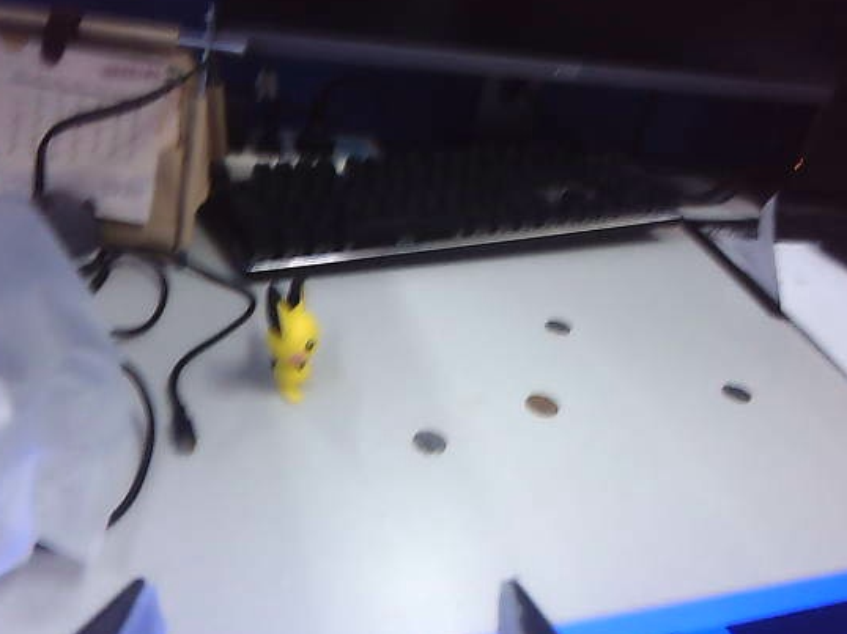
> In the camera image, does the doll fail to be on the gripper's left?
No
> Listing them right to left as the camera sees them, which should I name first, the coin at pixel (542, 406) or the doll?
The coin
